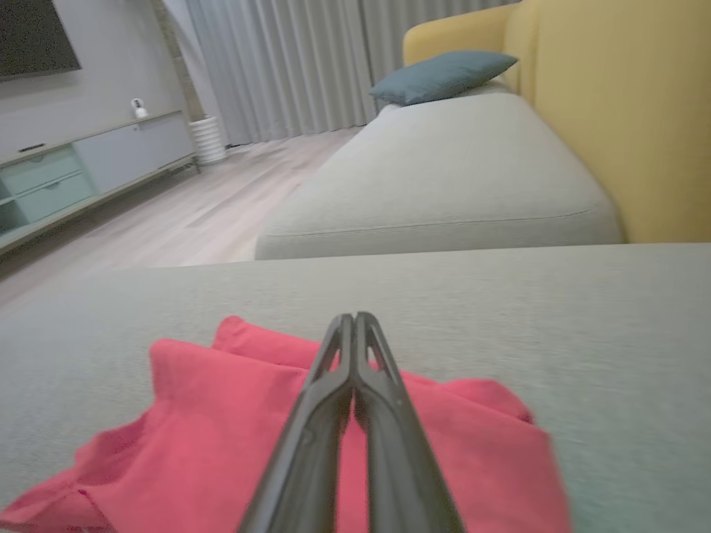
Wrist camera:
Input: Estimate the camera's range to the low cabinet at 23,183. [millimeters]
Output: Maybe 1824 millimeters.
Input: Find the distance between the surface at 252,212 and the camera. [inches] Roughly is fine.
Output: 74 inches from the camera.
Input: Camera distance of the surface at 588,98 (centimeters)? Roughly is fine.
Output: Somewhere near 68 centimeters.
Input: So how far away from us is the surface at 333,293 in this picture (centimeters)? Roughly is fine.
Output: Depth: 32 centimeters.
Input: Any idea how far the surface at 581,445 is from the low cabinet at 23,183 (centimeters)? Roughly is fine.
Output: roughly 250 centimeters
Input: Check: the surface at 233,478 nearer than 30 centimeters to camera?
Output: yep
